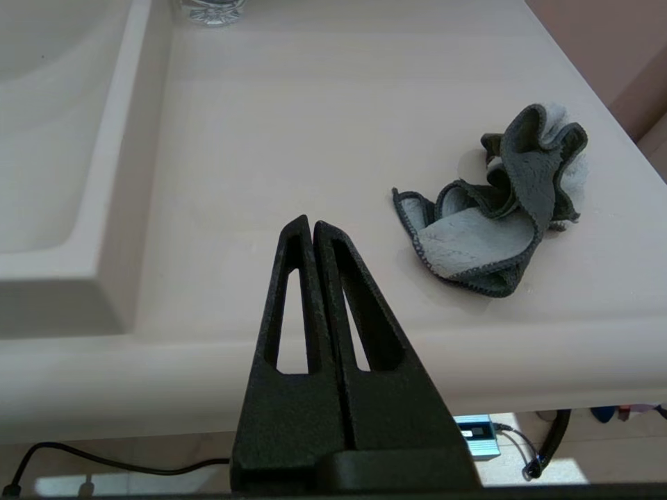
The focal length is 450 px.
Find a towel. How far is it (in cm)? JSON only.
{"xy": [497, 209], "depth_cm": 26.9}
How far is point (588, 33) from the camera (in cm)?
61.6
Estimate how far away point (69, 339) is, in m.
0.234
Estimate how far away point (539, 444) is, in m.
0.930
